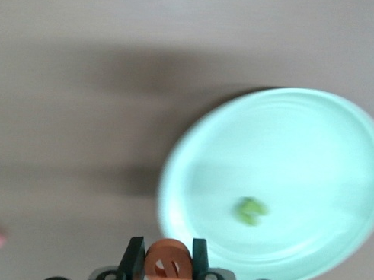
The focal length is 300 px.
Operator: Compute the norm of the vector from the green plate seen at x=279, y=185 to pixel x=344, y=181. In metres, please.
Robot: 0.062 m
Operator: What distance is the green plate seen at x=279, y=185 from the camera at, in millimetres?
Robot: 274 mm
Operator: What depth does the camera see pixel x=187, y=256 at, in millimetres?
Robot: 152 mm
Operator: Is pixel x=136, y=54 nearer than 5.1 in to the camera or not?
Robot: nope
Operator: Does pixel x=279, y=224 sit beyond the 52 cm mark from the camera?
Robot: nope
